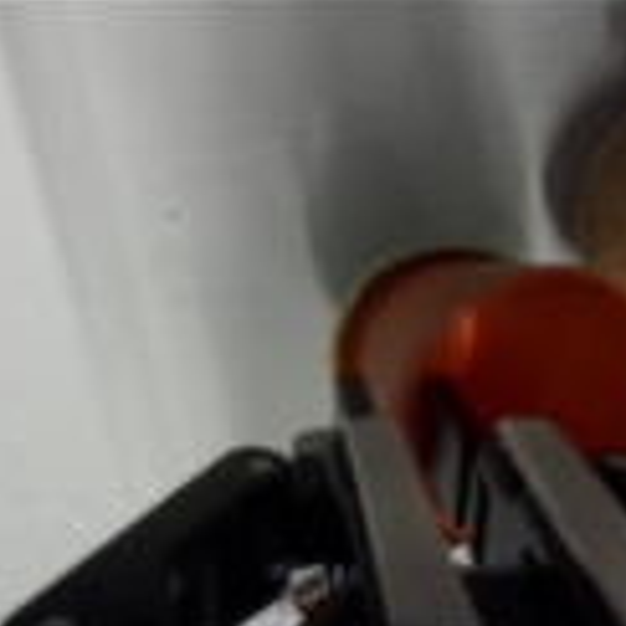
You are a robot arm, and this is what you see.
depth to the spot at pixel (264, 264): 29 cm
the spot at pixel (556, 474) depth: 10 cm
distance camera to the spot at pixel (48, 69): 27 cm
